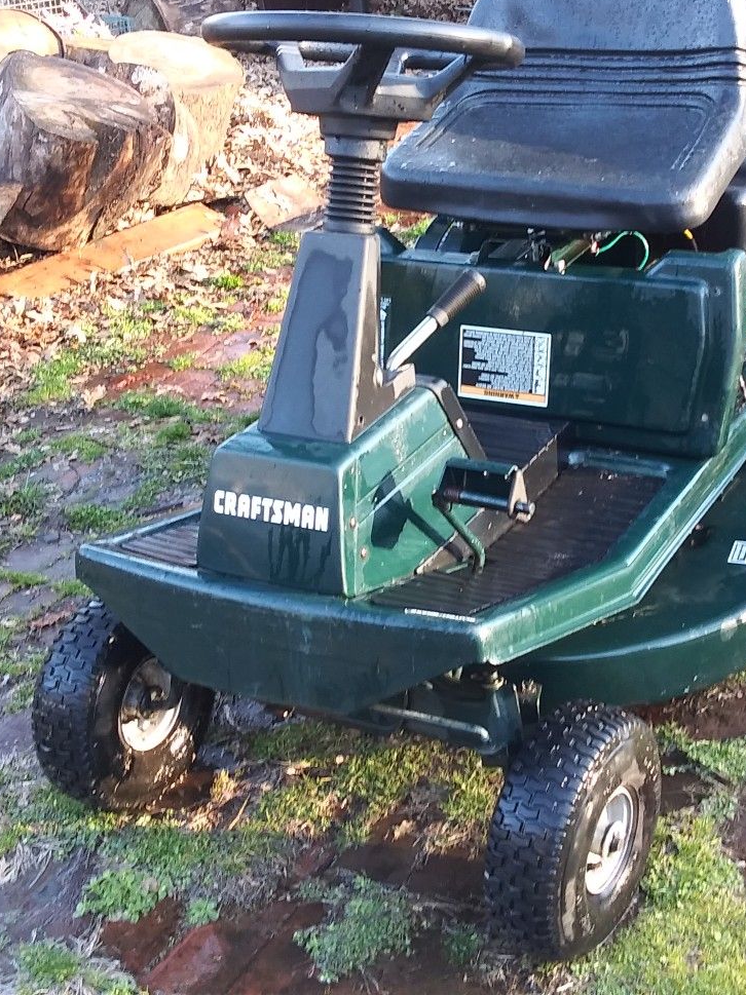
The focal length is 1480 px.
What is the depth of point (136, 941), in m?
2.506
